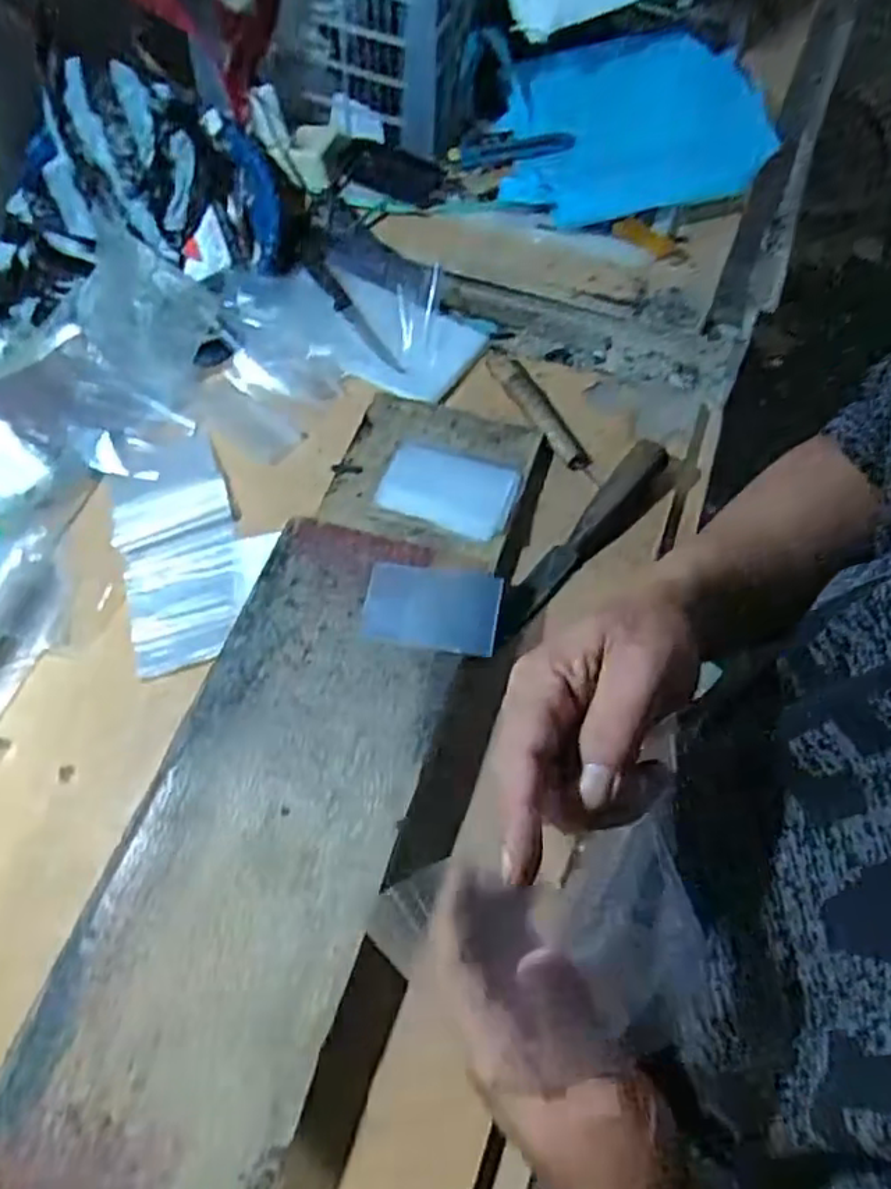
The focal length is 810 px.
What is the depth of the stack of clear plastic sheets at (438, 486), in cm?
68.7
